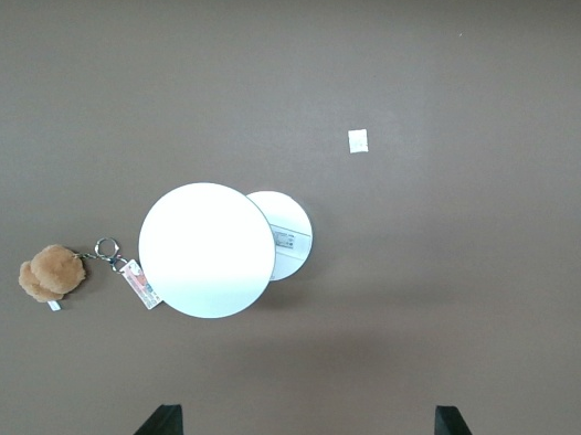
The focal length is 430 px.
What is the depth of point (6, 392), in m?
0.610
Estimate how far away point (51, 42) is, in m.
0.550
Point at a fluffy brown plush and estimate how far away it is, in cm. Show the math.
Location: (54, 272)
Edges: (27, 292), (75, 255)
Size in the image = sqrt((75 - 27)^2 + (292 - 255)^2) = 61 px
Physical size: about 7.7 cm
Distance = focal length * physical size / size in the image = 430 * 7.7 / 61 = 54.3 cm
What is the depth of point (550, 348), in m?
0.623
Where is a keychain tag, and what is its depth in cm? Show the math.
Location: (133, 274)
Edges: (125, 263), (156, 303)
Size in the image = sqrt((156 - 125)^2 + (303 - 263)^2) = 51 px
Physical size: about 7.0 cm
Distance = focal length * physical size / size in the image = 430 * 7.0 / 51 = 59.0 cm
